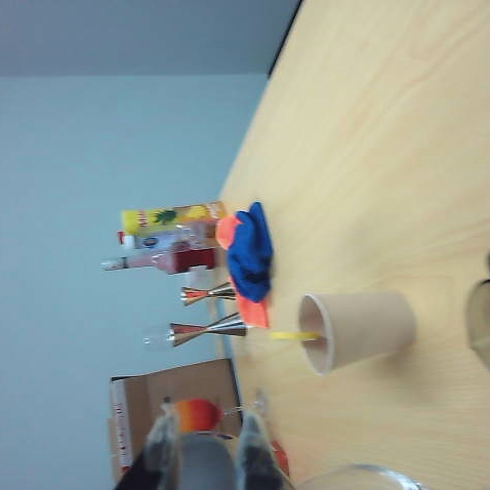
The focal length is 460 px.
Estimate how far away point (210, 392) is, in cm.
117.4
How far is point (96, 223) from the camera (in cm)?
210.9
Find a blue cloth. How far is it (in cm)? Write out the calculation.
Pixel: (251, 250)
Opposite edges: (247, 297), (253, 204)
Size in pixels = sqrt((253 - 247)^2 + (297 - 204)^2) = 93 px
Actual size: about 16.8 cm
Depth = focal length * actual size / size in pixels = 460 * 16.8 / 93 = 83.1 cm
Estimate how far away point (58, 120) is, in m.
2.23
